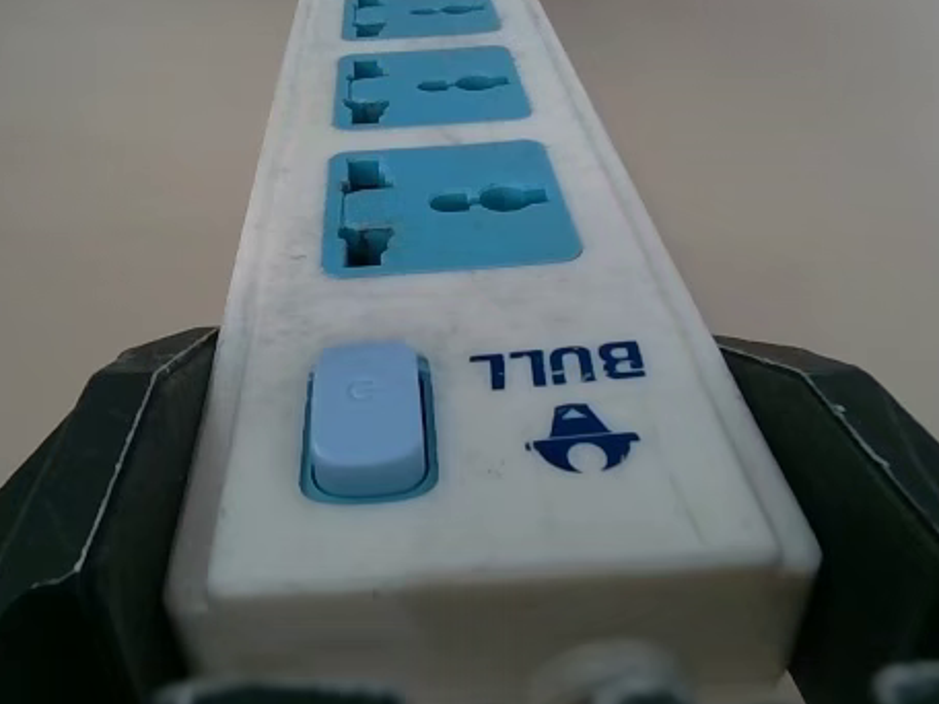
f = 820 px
I need the actual distance from the switch at (x=367, y=404) to the power strip at (x=480, y=451), not the on-screen one. Tell me briefly.

My estimate is 0.4 inches.

Determine the physical width of the switch at (x=367, y=404). Tell me briefly.

It measures about 0.4 inches.

Estimate the actual length of the switch at (x=367, y=404). Tell me briefly.

It comes to about 0.6 inches.

